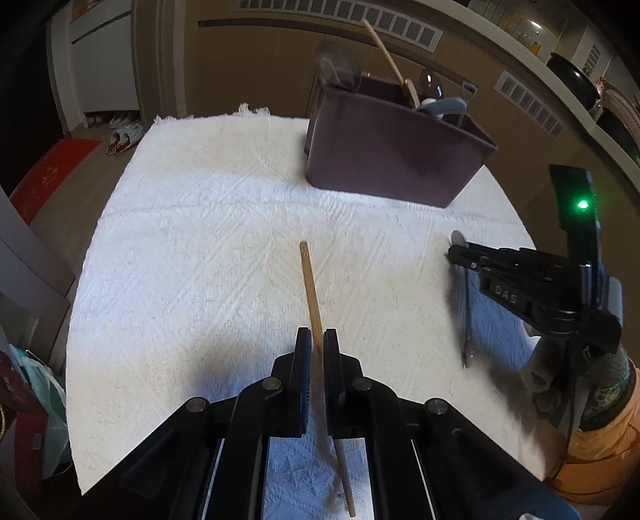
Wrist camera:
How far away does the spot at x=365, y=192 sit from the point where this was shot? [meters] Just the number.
0.240
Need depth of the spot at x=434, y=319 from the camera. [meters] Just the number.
0.191
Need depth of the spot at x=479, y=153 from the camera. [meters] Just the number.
0.186
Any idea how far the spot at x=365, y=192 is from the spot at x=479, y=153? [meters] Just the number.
0.129
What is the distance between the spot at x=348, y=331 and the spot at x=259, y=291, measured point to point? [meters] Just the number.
0.069
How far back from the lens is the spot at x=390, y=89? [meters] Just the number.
0.196
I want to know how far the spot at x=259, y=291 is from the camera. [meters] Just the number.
0.172
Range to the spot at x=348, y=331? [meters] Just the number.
0.171
